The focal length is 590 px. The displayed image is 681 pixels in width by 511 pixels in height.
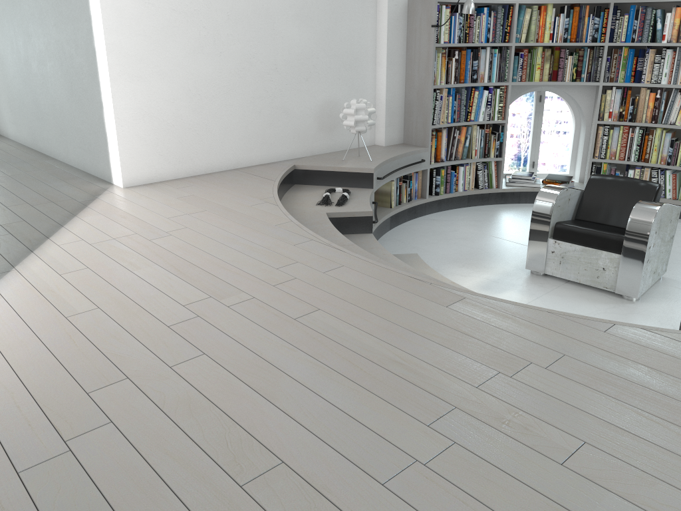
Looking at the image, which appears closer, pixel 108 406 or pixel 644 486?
pixel 644 486

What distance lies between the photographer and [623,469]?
150cm

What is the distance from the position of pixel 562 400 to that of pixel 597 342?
0.43m

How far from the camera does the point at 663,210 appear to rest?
4.00 metres

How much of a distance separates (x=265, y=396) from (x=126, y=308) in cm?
89

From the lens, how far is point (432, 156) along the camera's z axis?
5.93 m

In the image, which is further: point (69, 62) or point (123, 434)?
point (69, 62)

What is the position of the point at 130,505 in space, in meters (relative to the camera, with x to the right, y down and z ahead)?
(-0.50, 0.63, 1.39)

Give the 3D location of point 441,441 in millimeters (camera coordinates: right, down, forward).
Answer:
(275, 556, 1609)

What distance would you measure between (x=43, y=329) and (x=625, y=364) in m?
2.09

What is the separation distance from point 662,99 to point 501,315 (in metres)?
4.56

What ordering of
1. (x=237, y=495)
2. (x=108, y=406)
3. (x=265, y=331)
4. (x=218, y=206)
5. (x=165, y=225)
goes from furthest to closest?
1. (x=218, y=206)
2. (x=165, y=225)
3. (x=265, y=331)
4. (x=108, y=406)
5. (x=237, y=495)

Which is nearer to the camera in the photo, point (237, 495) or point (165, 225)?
point (237, 495)

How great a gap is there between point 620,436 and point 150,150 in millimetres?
3694

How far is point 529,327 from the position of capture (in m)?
2.23

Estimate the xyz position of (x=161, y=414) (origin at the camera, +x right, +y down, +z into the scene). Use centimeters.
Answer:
(-53, 52, 173)

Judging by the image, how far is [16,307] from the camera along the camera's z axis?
94.8 inches

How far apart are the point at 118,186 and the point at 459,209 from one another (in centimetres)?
345

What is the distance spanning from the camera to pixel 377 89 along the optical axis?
5759 millimetres

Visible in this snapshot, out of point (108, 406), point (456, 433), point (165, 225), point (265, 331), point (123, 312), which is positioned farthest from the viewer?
point (165, 225)

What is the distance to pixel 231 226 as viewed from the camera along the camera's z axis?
135 inches

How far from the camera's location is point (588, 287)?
4296 millimetres

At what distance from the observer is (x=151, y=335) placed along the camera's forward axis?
2179 millimetres
